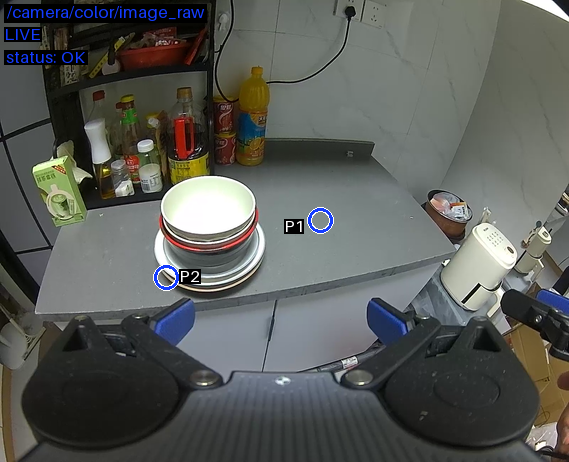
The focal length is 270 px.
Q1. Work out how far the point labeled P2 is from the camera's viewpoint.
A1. Looks like 17.0 inches.

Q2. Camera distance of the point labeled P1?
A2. About 23.4 inches from the camera.

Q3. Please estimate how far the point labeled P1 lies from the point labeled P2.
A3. Roughly 13.8 inches in a straight line.

